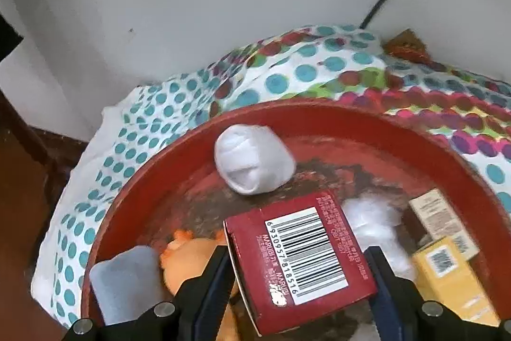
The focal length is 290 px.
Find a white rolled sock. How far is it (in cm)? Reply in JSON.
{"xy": [252, 160], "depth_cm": 21.6}
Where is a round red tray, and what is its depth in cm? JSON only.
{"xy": [455, 171], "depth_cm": 22.2}
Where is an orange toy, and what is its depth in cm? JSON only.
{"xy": [188, 259], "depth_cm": 16.9}
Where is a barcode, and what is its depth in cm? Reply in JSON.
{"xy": [300, 262], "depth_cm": 9.9}
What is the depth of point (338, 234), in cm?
10.6
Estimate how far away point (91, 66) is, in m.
0.582
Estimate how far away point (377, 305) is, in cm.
9.4
